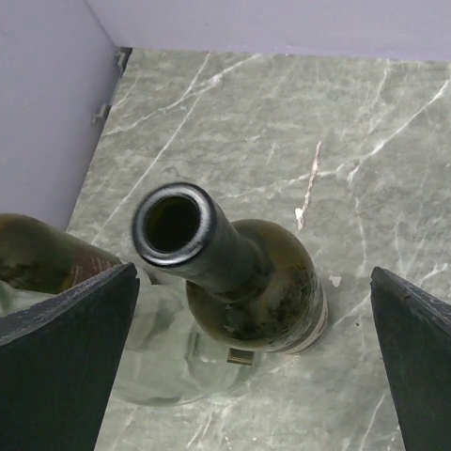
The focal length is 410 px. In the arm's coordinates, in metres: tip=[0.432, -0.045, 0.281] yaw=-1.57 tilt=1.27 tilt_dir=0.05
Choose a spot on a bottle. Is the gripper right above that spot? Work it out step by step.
Bottle: pixel (257, 305)
Where the gripper would land: (277, 307)
Gap right in the image ≈ -0.009 m
Gap up in the image ≈ 0.000 m
Image right, in the arm's axes = (cos(yaw), sin(yaw)) = (cos(-1.57), sin(-1.57)) = (0.001, -1.000)
Image up, in the arm's axes = (-sin(yaw), cos(yaw)) = (1.000, 0.001)
Move = gap right × image right + gap up × image up = -0.009 × (0.001, -1.000) + 0.000 × (1.000, 0.001) = (0.000, 0.009) m
New position = tip + move = (0.432, -0.045) + (0.000, 0.009) = (0.432, -0.036) m
Distance to move = √(0.000² + 0.009²) = 0.009 m
Lined up (within 0.02 m)? 0.009 < 0.02, so yes
